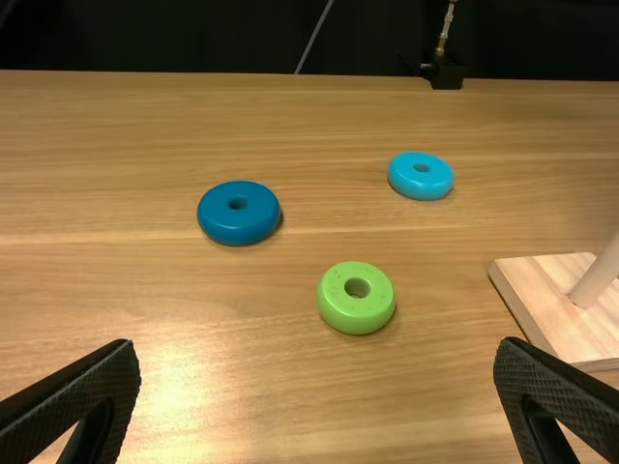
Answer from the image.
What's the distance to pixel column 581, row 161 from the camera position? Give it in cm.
43.0 centimeters

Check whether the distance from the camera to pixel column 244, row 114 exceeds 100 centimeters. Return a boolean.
False

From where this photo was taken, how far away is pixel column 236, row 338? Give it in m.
0.238 meters

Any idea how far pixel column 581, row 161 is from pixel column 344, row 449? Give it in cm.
42.2 centimeters

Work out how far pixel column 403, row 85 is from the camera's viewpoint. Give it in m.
0.568 meters

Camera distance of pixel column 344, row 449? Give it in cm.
19.4 centimeters

